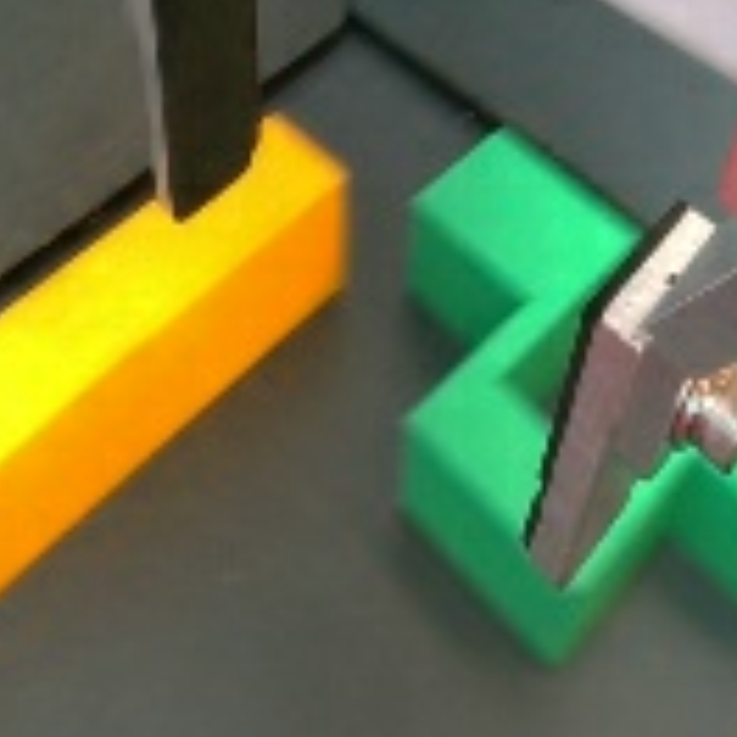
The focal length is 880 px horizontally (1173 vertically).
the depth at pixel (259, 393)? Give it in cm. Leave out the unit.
29.5
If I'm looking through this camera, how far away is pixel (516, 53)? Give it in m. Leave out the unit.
0.365
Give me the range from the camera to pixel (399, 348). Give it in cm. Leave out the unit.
30.8
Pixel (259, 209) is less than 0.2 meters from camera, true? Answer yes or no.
no
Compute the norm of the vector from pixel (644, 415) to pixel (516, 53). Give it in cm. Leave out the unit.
26.7
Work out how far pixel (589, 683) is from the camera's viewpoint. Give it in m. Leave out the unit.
0.244
